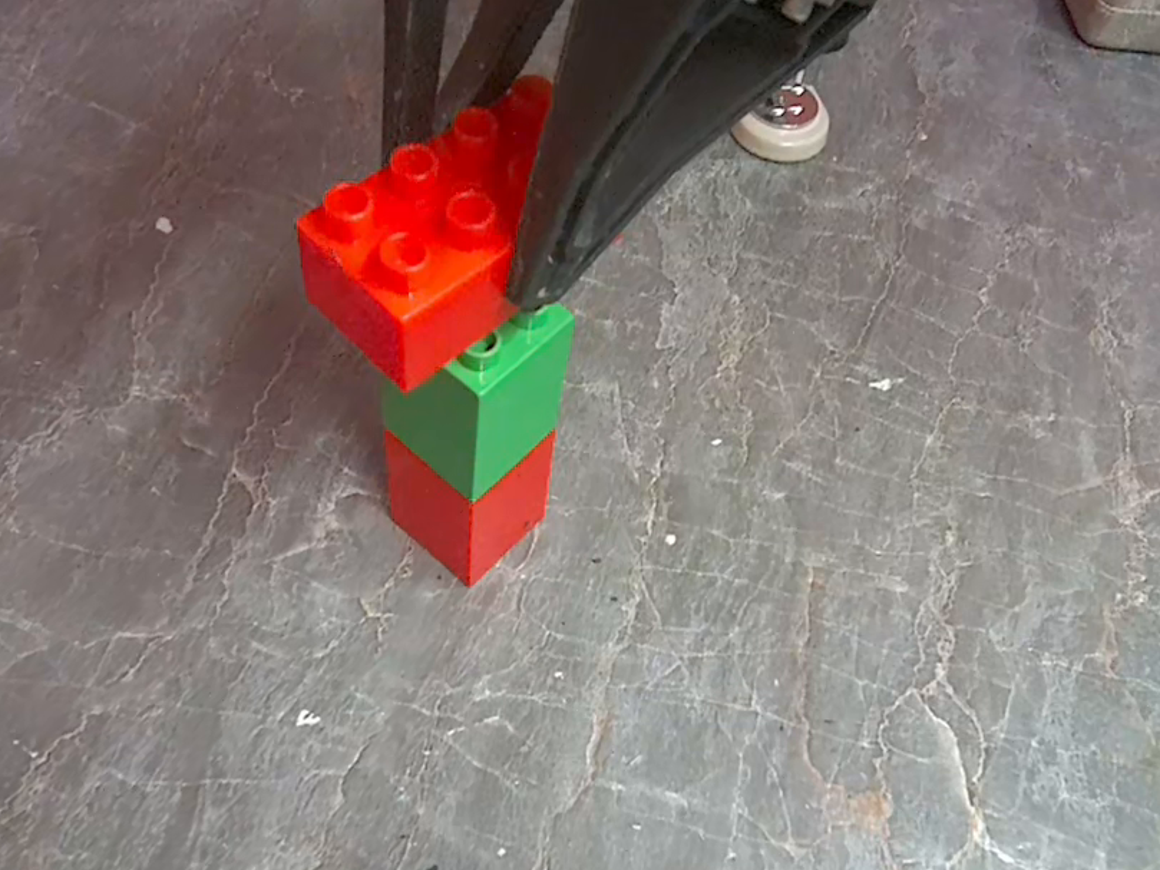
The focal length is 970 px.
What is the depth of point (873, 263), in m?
0.34
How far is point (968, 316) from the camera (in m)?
0.33
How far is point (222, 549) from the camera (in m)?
0.27
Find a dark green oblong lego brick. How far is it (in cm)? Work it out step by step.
Position in the image: (473, 420)
Opposite edges: (416, 453), (567, 368)
Size in the image = √((567 - 416)² + (453 - 368)²) = 173 px
Physical size ≈ 4.1 cm
Distance = focal length · physical size / size in the image = 970 · 4.1 / 173 = 23.0 cm
